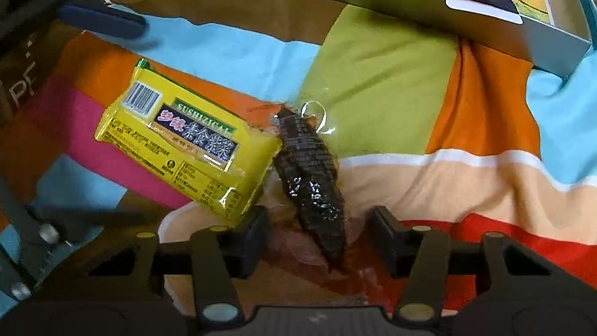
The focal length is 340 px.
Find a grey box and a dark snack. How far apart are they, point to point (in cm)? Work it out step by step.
Grey box: at (556, 48), depth: about 16.6 cm
Dark snack: at (305, 166), depth: about 15.9 cm
Offset in the image plane: about 16.8 cm
Depth offset = 16.6 - 15.9 = 0.7 cm
Straight-line distance = sqrt(offset in the image plane^2 + depth offset^2) = sqrt(16.8^2 + 0.7^2) = 16.8 cm
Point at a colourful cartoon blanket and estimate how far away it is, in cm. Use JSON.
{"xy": [450, 133], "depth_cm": 16.5}
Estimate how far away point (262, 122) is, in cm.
17.6
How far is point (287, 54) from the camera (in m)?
0.191
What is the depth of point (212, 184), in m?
0.161
